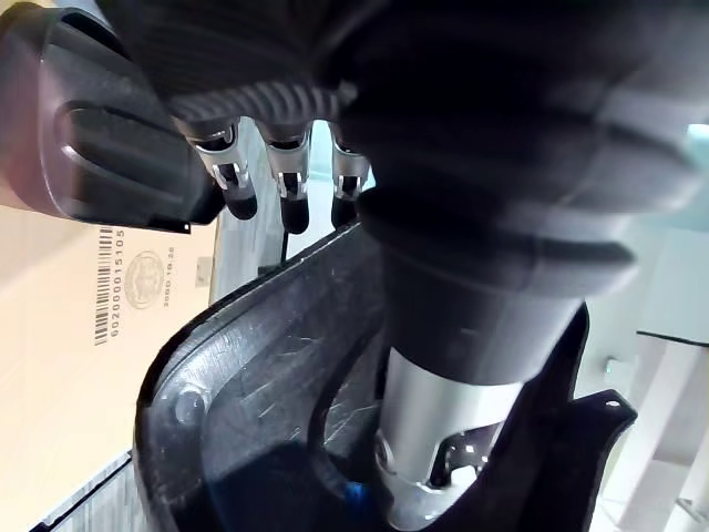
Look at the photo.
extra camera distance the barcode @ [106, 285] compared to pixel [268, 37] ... 25.6 cm.
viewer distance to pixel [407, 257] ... 6.7 cm.
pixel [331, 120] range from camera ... 7.9 cm.
